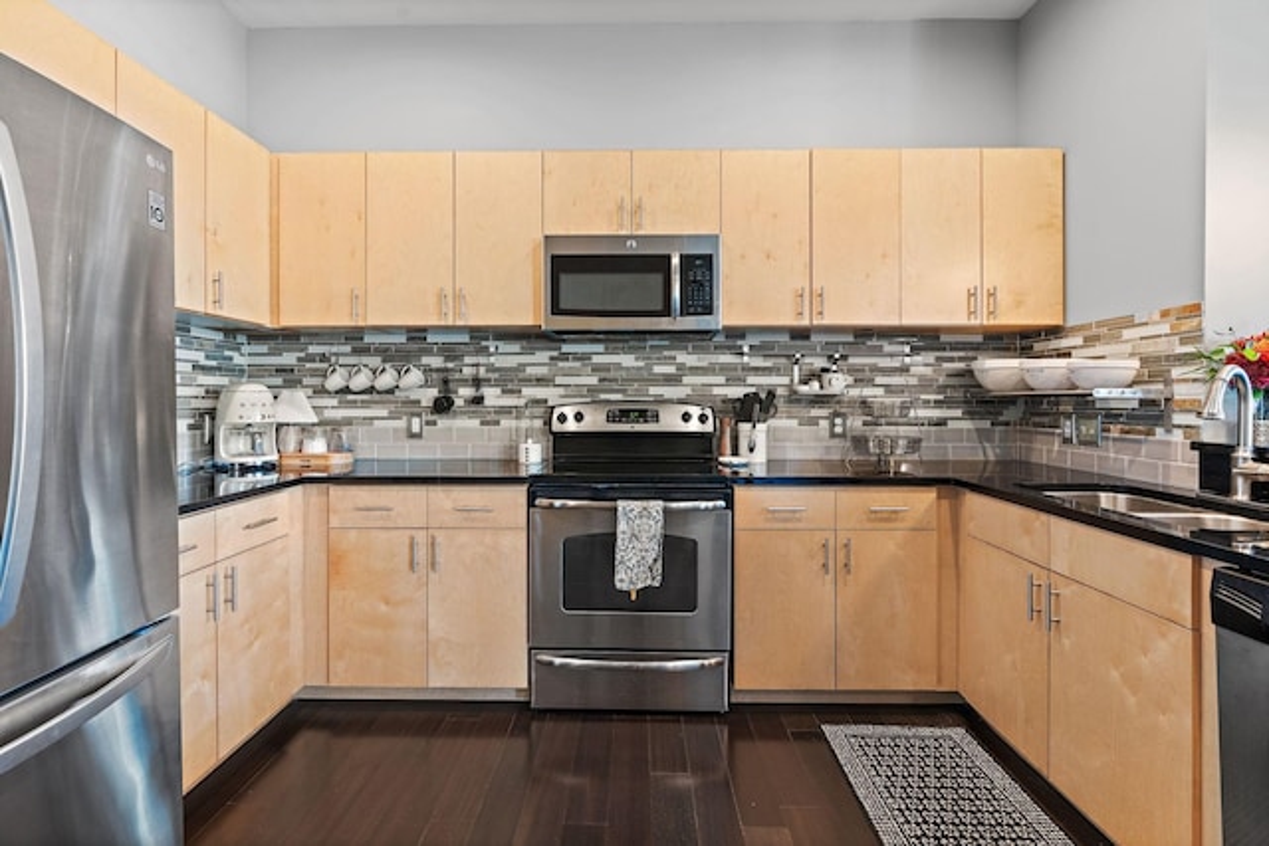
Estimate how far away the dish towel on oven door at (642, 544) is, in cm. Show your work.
Edge pixels: (639, 500), (636, 600)
Actual size ≈ 35.0 cm
Size in the image = √((639 − 636)² + (600 − 500)²) = 100 px
Focal length ≈ 780 px
Depth = focal length × actual size / size in the image = 780 × 35.0 / 100 = 273.0 cm
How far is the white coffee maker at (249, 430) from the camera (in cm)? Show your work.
Edge pixels: (245, 381), (245, 466)
Actual size ≈ 33.0 cm
Size in the image = 466 − 381 = 85 px
Depth = focal length × actual size / size in the image = 780 × 33.0 / 85 = 302.8 cm
